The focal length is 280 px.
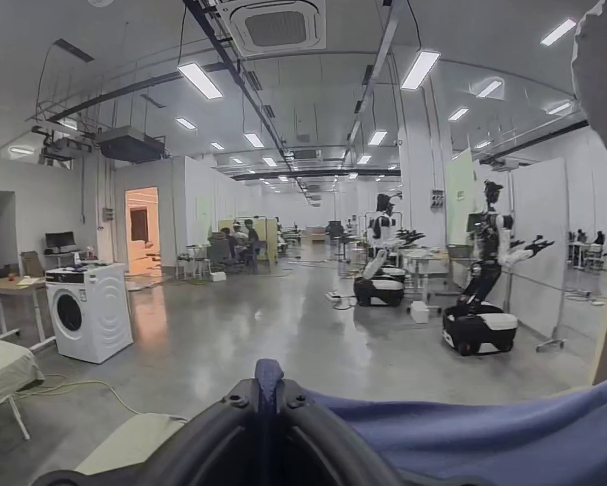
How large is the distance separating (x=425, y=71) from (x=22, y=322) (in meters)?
6.359

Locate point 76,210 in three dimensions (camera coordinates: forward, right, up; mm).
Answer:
(5926, -6020, 975)

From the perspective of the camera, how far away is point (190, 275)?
638.2 centimetres

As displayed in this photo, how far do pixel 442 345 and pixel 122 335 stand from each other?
3142 millimetres

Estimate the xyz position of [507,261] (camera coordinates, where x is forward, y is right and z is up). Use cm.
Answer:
(205.6, 176.5, -12.6)

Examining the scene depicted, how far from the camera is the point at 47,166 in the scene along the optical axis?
4925 millimetres

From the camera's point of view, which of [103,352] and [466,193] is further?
[466,193]

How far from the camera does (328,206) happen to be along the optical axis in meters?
7.939

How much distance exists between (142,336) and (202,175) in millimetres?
5567

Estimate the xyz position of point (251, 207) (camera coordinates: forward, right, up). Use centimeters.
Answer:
(786.4, -146.3, 101.7)

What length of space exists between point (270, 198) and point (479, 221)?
245.78 inches

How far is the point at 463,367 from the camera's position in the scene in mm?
2000

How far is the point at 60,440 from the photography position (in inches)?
35.85

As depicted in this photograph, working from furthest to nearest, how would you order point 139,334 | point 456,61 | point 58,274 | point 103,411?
point 456,61
point 139,334
point 58,274
point 103,411

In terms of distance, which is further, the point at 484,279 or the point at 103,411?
the point at 484,279

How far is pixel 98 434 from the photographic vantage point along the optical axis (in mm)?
1070

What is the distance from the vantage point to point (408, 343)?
102.91 inches

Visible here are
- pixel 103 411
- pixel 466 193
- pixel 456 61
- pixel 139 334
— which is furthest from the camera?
pixel 456 61

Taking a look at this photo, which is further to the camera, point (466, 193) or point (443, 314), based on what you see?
point (466, 193)

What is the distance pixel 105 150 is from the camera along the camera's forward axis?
17.943 ft

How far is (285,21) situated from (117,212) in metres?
6.684

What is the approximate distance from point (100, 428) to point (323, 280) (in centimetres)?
495.9

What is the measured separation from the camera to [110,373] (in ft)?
5.909
